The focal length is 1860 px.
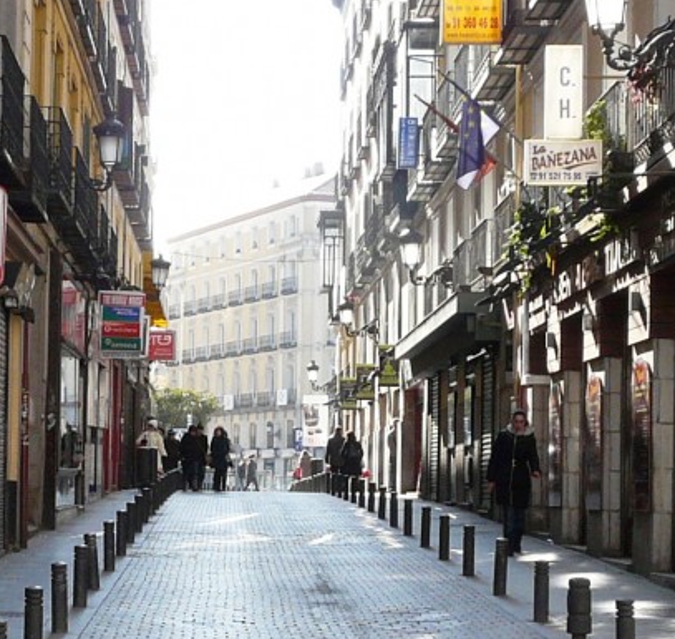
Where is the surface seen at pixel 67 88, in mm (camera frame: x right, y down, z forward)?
(-4557, -3897, 31884)

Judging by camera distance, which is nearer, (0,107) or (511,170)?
(0,107)

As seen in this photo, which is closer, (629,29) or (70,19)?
(629,29)

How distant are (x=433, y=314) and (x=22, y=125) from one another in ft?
53.4

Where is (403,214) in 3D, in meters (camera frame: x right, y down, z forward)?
(1.59, -2.50, 44.56)

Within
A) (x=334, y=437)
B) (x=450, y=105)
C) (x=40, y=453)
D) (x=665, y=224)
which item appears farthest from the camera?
(x=334, y=437)

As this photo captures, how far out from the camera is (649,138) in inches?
774

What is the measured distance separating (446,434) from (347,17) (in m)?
34.2

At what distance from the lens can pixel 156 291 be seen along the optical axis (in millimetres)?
55982

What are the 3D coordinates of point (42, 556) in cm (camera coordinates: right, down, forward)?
(-357, 288, 2287)

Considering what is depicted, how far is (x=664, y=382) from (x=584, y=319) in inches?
163

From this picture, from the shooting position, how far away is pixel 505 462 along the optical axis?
23282 mm

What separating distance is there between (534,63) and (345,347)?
42830 millimetres

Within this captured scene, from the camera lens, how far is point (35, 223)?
2417cm

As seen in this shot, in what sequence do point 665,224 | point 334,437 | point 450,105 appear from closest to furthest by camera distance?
point 665,224
point 450,105
point 334,437

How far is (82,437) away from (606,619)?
20.6 m

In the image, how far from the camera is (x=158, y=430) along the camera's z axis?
5073cm

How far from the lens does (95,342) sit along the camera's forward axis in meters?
36.9

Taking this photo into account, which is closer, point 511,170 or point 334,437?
point 511,170

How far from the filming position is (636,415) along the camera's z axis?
68.9 ft

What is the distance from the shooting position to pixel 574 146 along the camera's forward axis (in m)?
20.7

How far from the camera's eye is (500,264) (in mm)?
30814

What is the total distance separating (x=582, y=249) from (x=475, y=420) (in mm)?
11861
